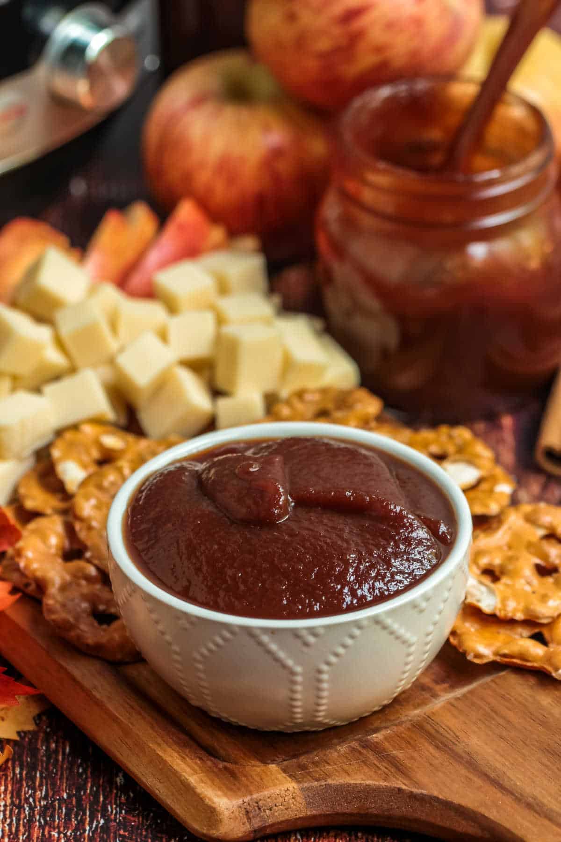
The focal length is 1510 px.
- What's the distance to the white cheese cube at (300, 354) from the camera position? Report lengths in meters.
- Approximately 0.512 meters.
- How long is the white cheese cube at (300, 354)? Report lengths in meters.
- Approximately 0.025 meters.
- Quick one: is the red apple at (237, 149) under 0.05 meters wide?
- No.
